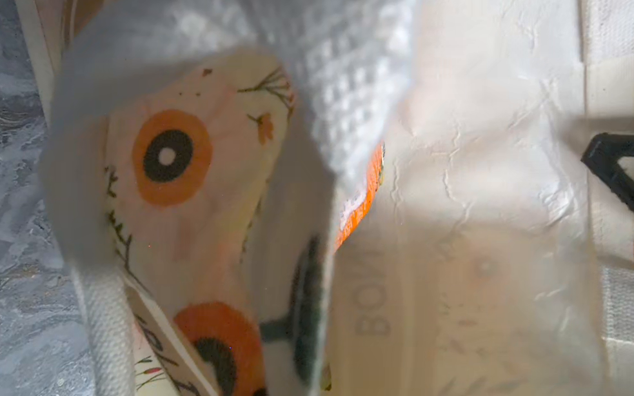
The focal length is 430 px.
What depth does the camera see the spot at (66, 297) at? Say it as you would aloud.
twenty-nine centimetres
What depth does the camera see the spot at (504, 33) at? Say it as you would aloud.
twenty-three centimetres
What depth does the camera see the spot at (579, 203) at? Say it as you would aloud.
twenty-six centimetres
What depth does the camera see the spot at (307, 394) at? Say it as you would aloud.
seven centimetres
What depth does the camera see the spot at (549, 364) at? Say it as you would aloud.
twenty-six centimetres
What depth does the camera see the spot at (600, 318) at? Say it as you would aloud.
twenty-five centimetres
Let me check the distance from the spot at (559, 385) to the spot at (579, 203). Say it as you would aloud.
ten centimetres
